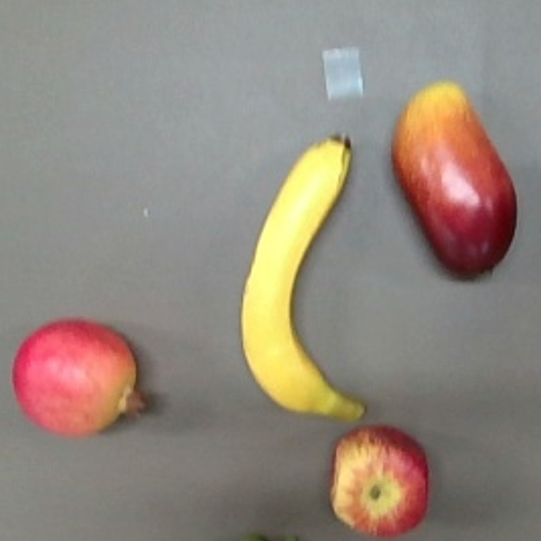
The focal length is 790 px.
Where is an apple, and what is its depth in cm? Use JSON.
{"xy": [381, 481], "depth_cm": 50.6}
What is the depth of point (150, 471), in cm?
57.2
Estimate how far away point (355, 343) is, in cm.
55.0
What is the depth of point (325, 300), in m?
0.545
